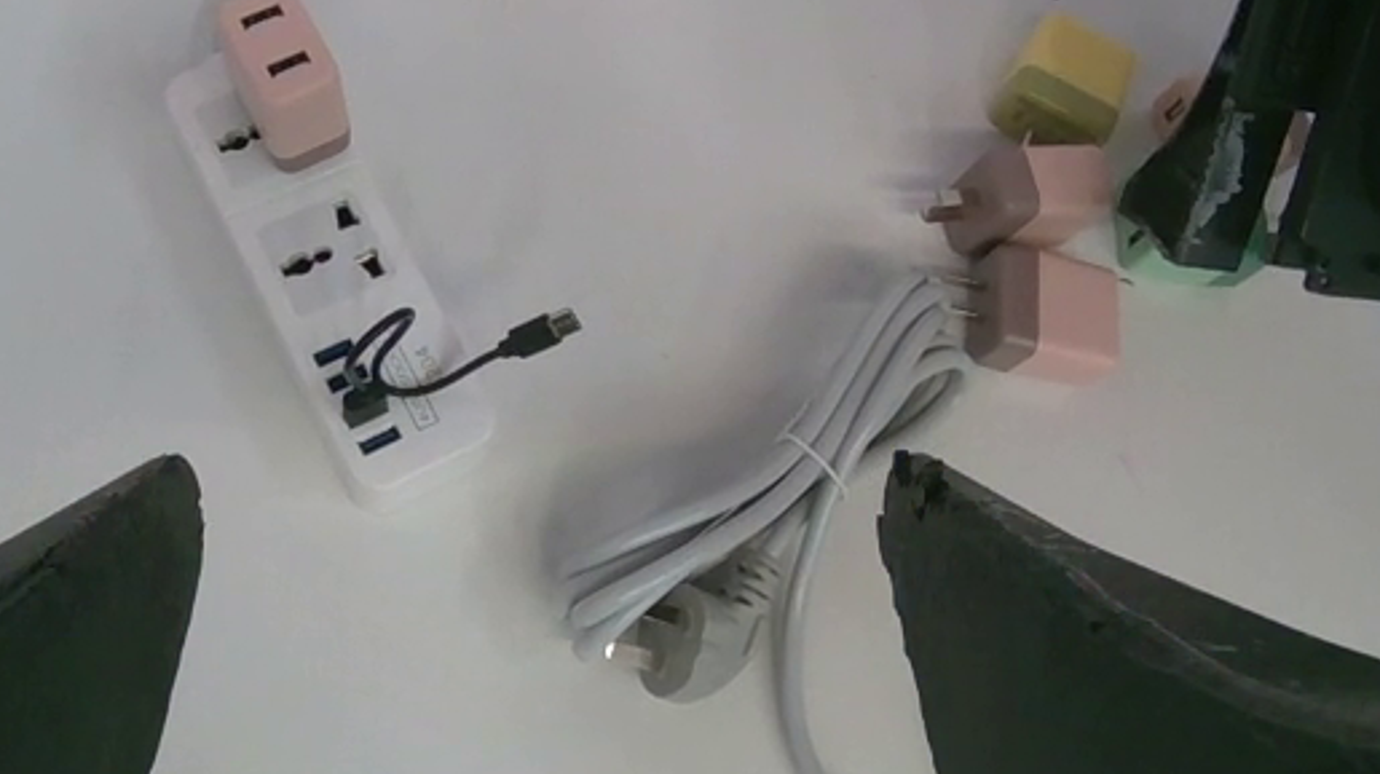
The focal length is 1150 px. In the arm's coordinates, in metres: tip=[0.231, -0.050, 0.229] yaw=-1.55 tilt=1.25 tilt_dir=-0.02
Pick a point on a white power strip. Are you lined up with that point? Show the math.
White power strip: at (330, 263)
Going straight down, the gripper lands at: (458, 659)
Gap right in the image ≈ -0.045 m
Gap up in the image ≈ 0.118 m
Image right, in the arm's axes = (cos(yaw), sin(yaw)) = (cos(-1.55), sin(-1.55)) = (0.021, -1.000)
Image up, in the arm's axes = (-sin(yaw), cos(yaw)) = (1.000, 0.021)
Move = gap right × image right + gap up × image up = -0.045 × (0.021, -1.000) + 0.118 × (1.000, 0.021) = (0.117, 0.047) m
Target = tip + move = (0.231, -0.050) + (0.117, 0.047) = (0.348, -0.003) m
Length of the move = √(0.117² + 0.047²) = 0.126 m
Lined up (within 0.02 m)? 0.126 ≥ 0.02, so no
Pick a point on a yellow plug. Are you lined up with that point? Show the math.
Yellow plug: at (1062, 89)
Going straight down, the gripper lands at: (458, 659)
Gap right in the image ≈ 0.219 m
Gap up in the image ≈ 0.206 m
Image right, in the arm's axes = (cos(yaw), sin(yaw)) = (cos(-1.55), sin(-1.55)) = (0.021, -1.000)
Image up, in the arm's axes = (-sin(yaw), cos(yaw)) = (1.000, 0.021)
Move = gap right × image right + gap up × image up = 0.219 × (0.021, -1.000) + 0.206 × (1.000, 0.021) = (0.211, -0.215) m
Target = tip + move = (0.231, -0.050) + (0.211, -0.215) = (0.442, -0.265) m
Length of the move = √(0.211² + (-0.215)²) = 0.301 m
Lined up (within 0.02 m)? 0.301 ≥ 0.02, so no
